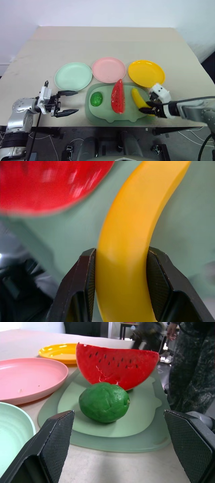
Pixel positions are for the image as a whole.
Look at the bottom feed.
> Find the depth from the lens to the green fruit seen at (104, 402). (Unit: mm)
156 mm
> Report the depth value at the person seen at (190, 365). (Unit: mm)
857 mm
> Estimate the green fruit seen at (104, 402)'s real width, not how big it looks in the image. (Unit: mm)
62 mm
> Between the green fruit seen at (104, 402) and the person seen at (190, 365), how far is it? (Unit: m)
0.922 m
